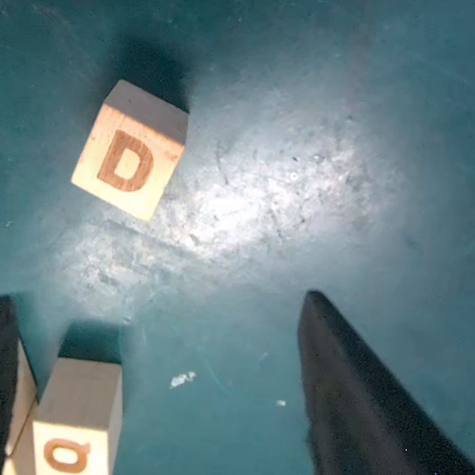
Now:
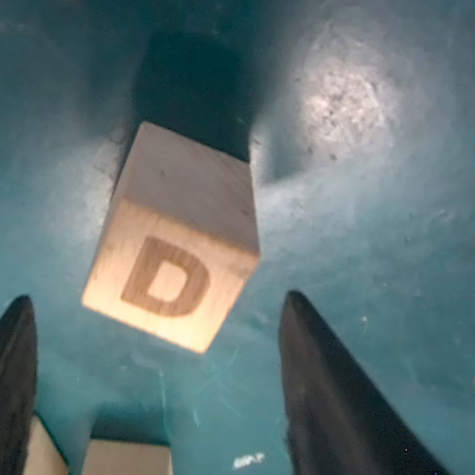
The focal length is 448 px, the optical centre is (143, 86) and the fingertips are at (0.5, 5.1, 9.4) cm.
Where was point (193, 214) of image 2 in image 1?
[146, 119]
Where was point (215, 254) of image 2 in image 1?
[157, 144]
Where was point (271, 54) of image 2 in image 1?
[204, 37]
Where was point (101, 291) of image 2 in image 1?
[85, 171]
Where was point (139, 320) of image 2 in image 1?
[107, 195]
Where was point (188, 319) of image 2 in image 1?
[139, 193]
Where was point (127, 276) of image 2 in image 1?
[102, 159]
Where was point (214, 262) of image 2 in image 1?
[156, 149]
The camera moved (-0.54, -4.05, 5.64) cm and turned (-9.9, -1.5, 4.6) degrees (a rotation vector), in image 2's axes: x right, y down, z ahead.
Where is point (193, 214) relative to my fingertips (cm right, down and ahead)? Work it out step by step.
In image 1: (146, 119)
Lens distortion: small
Corrected for the turn = (146, 119) rotated by (9.9, 1.5, -4.6) degrees = (157, 41)
Parallax in y = 41 - 214 = -173 px
Pixels from centre = 41 - 86 = -45 px
Depth = (focal length * move down - pixels from centre * move ahead) / parallax = (448 * (-4.05) - (-45) * 5.64) / (-173) = (-1814.4 - (-253.8)) / (-173) = -1560.6 / (-173) = 9.0 cm
Right of the camera ~ 1.0 cm
Down from the camera ~ 2.4 cm
From the fingertips = (right, down, depth) - fingertips = (1.0, 2.4, 9.0) - (0.5, 5.1, 9.4) = (0.5, -2.7, -0.4) cm
If I closed now, would that point be between the fingertips? no
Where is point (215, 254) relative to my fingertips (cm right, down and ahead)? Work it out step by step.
In image 1: (157, 144)
Lens distortion: small
Corrected for the turn = (157, 144) rotated by (9.9, 1.5, -4.6) degrees = (170, 65)
Parallax in y = 65 - 254 = -189 px
Pixels from centre = 65 - 86 = -21 px
Depth = (focal length * move down - pixels from centre * move ahead) / parallax = (448 * (-4.05) - (-21) * 5.64) / (-189) = (-1814.4 - (-118.44)) / (-189) = -1695.96 / (-189) = 9.0 cm
Right of the camera ~ 1.4 cm
Down from the camera ~ 3.1 cm
From the fingertips = (right, down, depth) - fingertips = (1.4, 3.1, 9.0) - (0.5, 5.1, 9.4) = (0.9, -2.0, -0.4) cm
If I closed now, would that point be between the fingertips? no
